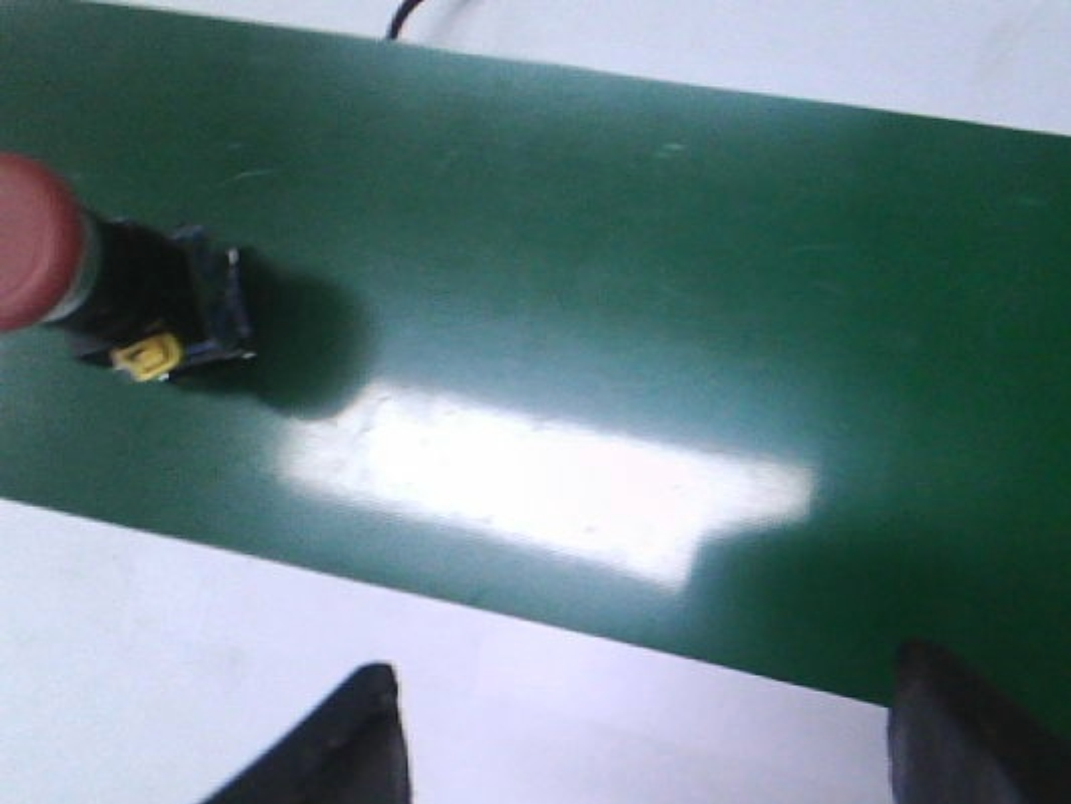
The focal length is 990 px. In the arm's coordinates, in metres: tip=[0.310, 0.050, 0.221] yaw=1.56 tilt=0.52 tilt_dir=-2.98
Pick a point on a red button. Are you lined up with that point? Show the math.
Red button: pixel (43, 230)
Where the gripper would land: (712, 668)
Gap right in the picture ≈ -0.114 m
Gap up in the picture ≈ 0.085 m
Picture right, in the arm's axes = (cos(yaw), sin(yaw)) = (cos(1.56), sin(1.56)) = (0.011, 1.000)
Picture up, in the arm's axes = (-sin(yaw), cos(yaw)) = (-1.000, 0.011)
Move = gap right * picture right + gap up * picture up = -0.114 * (0.011, 1.000) + 0.085 * (-1.000, 0.011) = (-0.086, -0.113) m
New position = tip + move = (0.310, 0.050) + (-0.086, -0.113) = (0.224, -0.063) m
Length of the move = sqrt((-0.086)^2 + (-0.113)^2) = 0.142 m
Lined up (within 0.02 m)? 0.142 >= 0.02, so no
